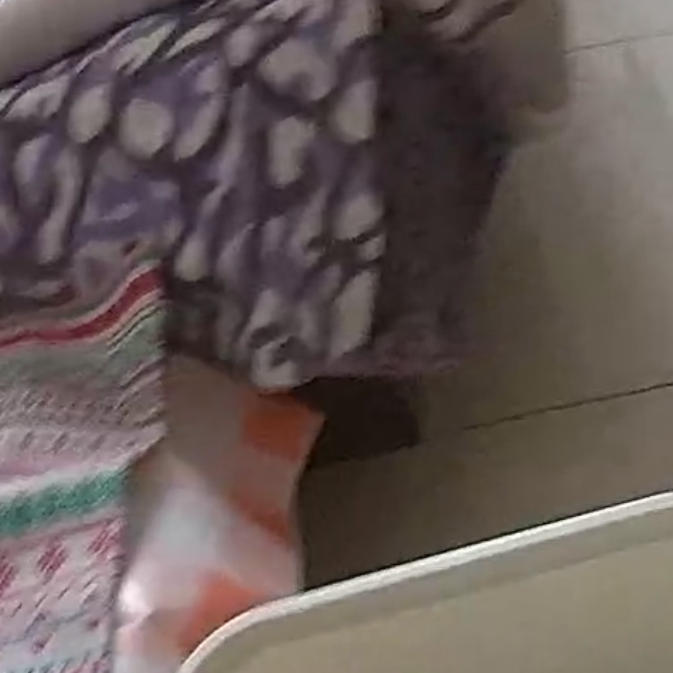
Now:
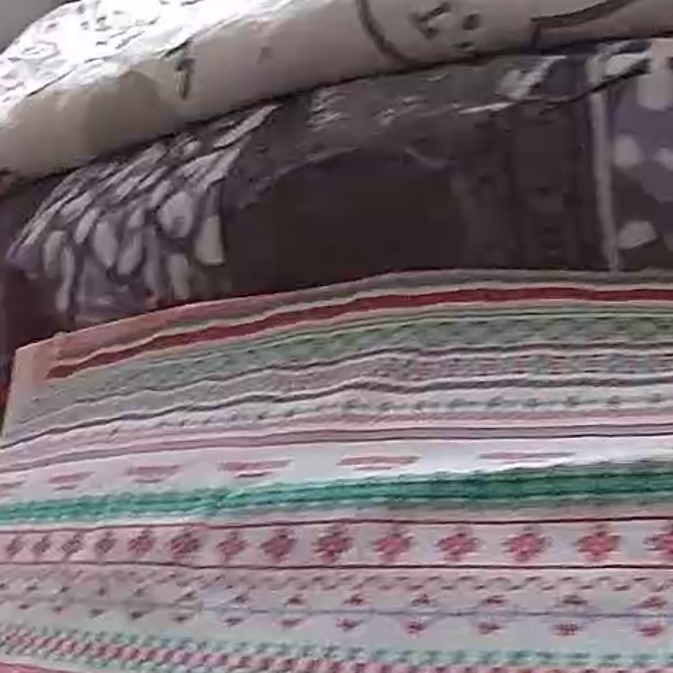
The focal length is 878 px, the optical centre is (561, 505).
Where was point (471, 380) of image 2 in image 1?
out of view
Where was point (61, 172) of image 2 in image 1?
out of view
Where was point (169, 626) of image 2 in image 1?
out of view
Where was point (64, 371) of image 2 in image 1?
out of view
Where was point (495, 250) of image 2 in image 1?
out of view
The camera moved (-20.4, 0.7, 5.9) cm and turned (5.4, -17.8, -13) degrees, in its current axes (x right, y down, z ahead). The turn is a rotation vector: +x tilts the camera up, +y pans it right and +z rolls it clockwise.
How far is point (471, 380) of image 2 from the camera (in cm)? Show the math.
Same point in image 1: out of view, so can't triangulate
Estimated depth: about 42.2 cm
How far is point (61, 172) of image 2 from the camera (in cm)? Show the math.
Same point in image 1: out of view, so can't triangulate
Estimated depth: about 69.3 cm
